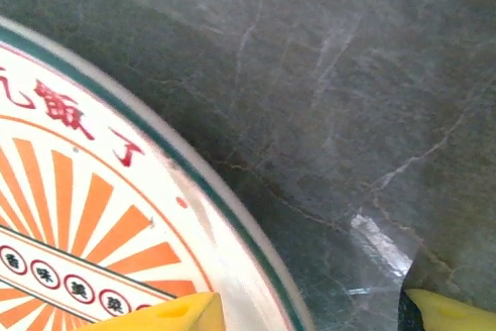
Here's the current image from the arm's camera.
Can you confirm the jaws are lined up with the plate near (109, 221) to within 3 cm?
nope

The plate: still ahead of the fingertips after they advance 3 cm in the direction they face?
nope

